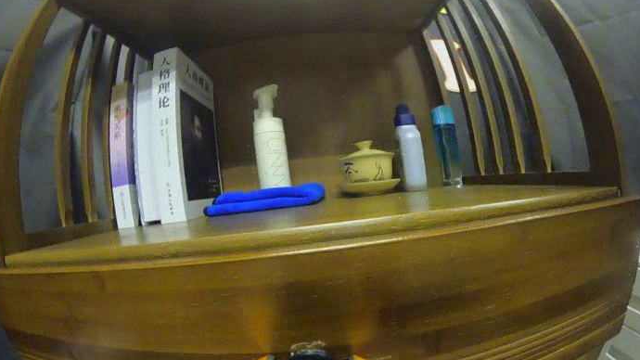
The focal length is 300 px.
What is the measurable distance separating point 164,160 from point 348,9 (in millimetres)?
405

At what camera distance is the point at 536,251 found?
0.14m

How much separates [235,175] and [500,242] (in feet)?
1.44

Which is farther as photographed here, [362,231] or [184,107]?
[184,107]

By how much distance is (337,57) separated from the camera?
1.712ft

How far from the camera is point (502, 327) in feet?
0.43

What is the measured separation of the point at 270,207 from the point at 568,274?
0.30 m

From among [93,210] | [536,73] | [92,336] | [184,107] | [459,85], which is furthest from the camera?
[459,85]

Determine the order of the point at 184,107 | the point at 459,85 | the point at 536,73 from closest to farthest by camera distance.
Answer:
the point at 536,73 → the point at 184,107 → the point at 459,85

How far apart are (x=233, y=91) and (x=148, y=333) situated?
18.85 inches

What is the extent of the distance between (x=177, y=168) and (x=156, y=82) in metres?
0.14

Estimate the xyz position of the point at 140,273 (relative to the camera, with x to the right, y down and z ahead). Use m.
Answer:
(-0.093, 0.051, 0.130)

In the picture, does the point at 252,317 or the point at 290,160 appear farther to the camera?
the point at 290,160

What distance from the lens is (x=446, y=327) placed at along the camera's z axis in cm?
13.2

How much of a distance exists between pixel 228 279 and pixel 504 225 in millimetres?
144

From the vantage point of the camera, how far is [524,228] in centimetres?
13.6

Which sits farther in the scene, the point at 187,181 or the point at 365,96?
the point at 365,96

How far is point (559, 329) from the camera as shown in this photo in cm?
13.0

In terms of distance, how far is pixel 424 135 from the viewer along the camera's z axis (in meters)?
0.52

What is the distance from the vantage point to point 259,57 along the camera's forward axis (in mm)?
517

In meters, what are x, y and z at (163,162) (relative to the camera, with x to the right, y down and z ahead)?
(-0.185, -0.030, 0.330)

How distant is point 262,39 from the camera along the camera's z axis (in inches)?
20.46

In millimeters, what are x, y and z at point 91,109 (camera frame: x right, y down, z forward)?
(-298, -126, 311)
